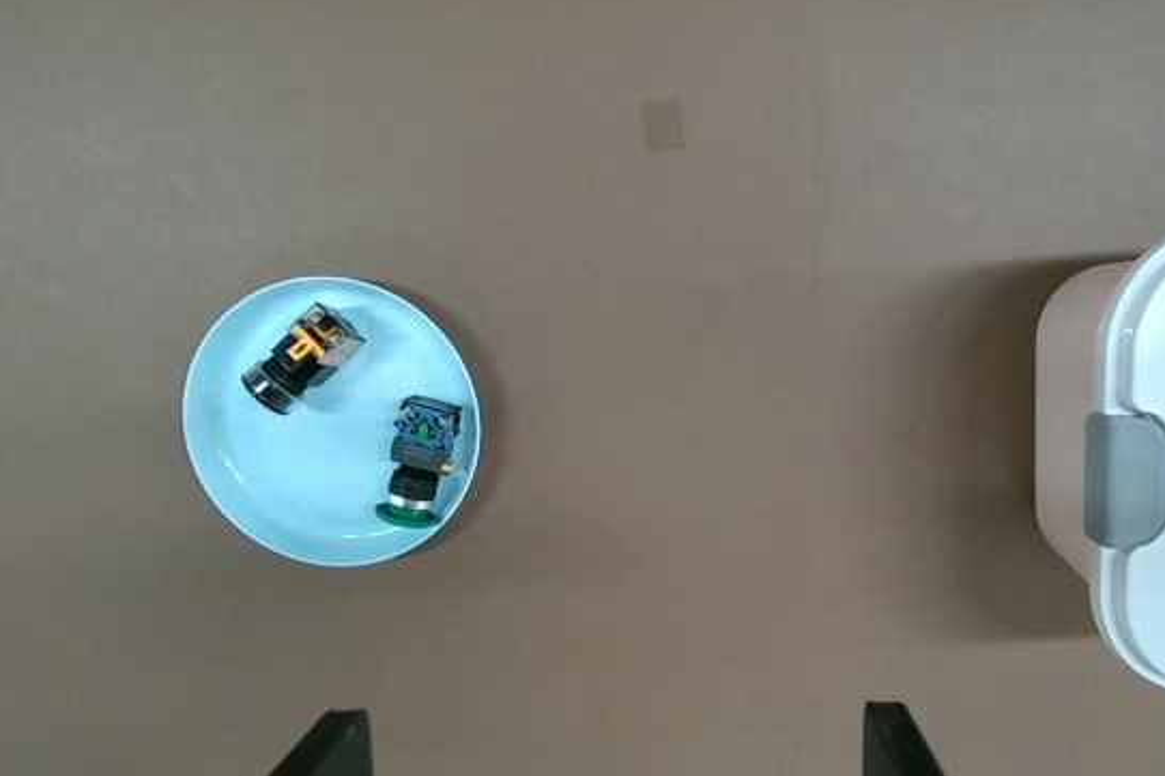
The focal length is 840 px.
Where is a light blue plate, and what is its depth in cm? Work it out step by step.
Location: (297, 478)
Opposite edges: (183, 422), (478, 422)
Size in pixels = 478 - 183 = 295 px
Actual size ~ 18.3 cm
Depth = focal length * actual size / size in pixels = 840 * 18.3 / 295 = 52.1 cm
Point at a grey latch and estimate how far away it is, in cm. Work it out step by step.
Location: (1125, 446)
Opposite edges: (1125, 549), (1129, 416)
Size in pixels = sqrt((1129 - 1125)**2 + (549 - 416)**2) = 133 px
Actual size ~ 6.4 cm
Depth = focal length * actual size / size in pixels = 840 * 6.4 / 133 = 40.4 cm
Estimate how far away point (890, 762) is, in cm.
12.8
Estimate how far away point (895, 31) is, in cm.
49.9
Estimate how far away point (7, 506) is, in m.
0.542
